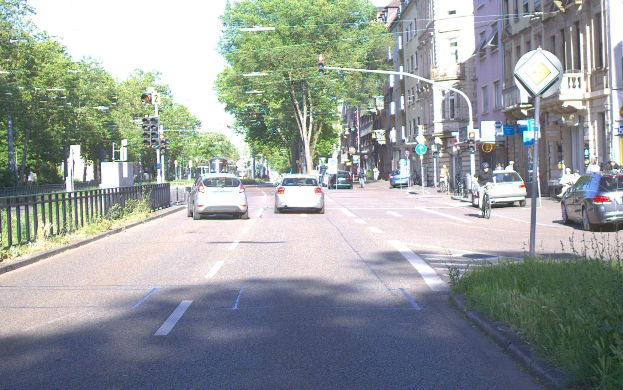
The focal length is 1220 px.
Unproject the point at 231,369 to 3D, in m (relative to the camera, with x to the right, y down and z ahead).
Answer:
(-0.60, 1.31, 9.22)

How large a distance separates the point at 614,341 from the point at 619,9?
37.7 metres

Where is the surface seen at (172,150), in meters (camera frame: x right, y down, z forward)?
(-5.99, -1.89, 52.41)

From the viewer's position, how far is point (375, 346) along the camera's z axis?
413 inches

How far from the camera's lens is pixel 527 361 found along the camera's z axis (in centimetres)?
938

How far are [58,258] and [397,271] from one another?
5.98 m

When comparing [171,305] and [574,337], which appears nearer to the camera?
[574,337]

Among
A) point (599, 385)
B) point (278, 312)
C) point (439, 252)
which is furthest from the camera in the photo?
point (439, 252)

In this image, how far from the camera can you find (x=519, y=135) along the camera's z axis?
63.0 meters

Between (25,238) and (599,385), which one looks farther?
(25,238)

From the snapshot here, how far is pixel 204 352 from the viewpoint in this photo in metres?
10.1

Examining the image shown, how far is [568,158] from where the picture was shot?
52947mm

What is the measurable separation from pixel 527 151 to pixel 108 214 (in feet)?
115

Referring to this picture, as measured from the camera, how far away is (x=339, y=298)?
47.1 feet

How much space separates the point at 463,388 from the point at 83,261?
1226cm

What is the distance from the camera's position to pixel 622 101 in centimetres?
4349

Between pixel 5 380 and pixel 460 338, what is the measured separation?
4240mm

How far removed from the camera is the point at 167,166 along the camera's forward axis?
151 ft

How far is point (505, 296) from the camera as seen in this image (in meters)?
12.2

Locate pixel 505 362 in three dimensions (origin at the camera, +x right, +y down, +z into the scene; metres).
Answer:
(1.55, 1.32, 9.71)

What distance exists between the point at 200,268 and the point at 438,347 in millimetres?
8396

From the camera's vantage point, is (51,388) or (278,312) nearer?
(51,388)

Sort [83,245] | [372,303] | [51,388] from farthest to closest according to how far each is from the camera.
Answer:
[83,245]
[372,303]
[51,388]
